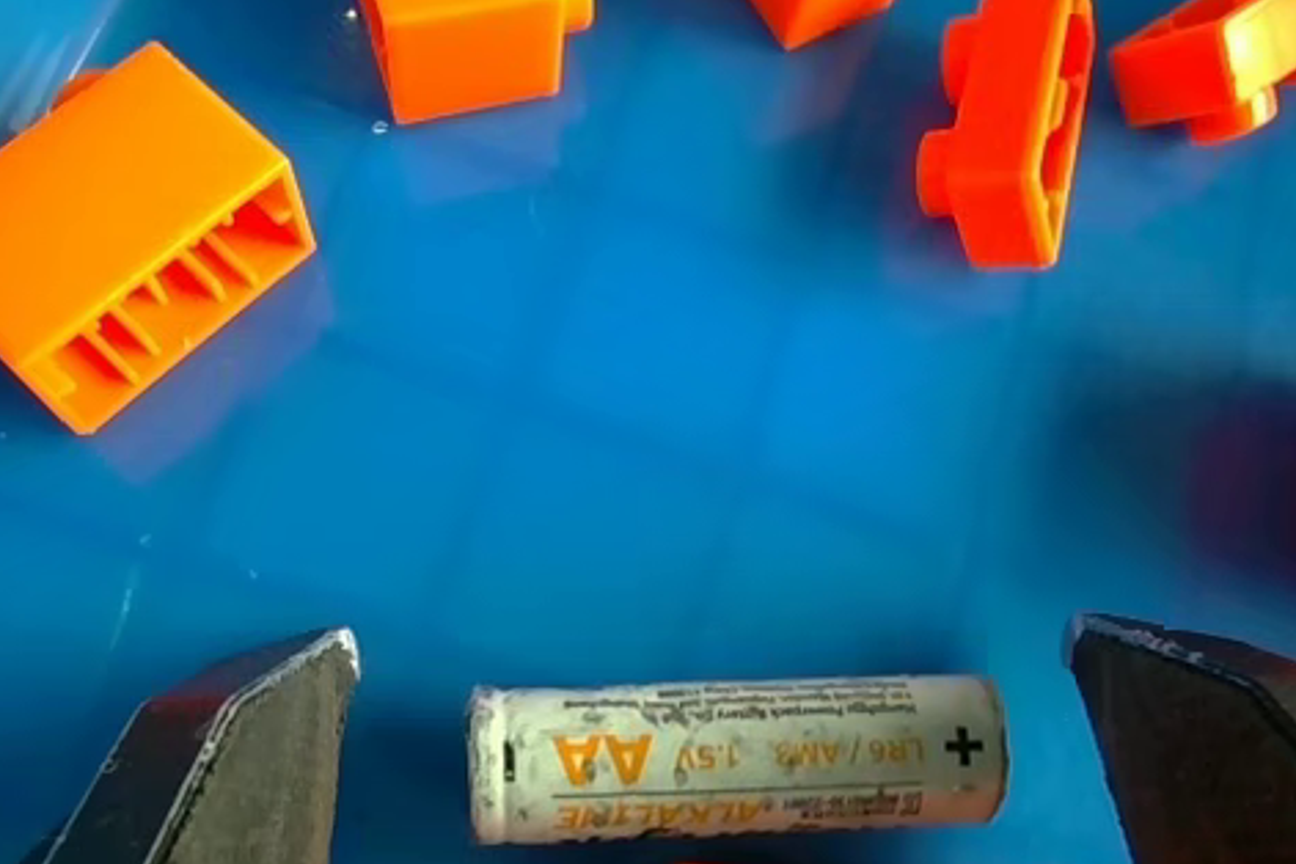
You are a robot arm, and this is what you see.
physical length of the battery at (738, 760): 5 cm
